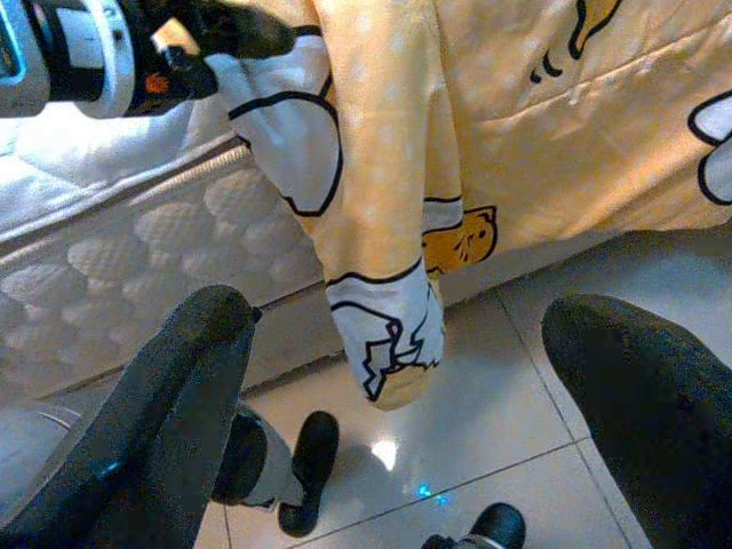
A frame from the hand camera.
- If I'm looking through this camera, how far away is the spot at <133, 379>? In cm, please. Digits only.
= 6.7
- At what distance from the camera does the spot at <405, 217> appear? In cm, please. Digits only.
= 35.2
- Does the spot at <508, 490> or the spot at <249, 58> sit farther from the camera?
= spot at <508, 490>
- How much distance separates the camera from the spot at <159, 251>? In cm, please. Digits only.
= 41.8
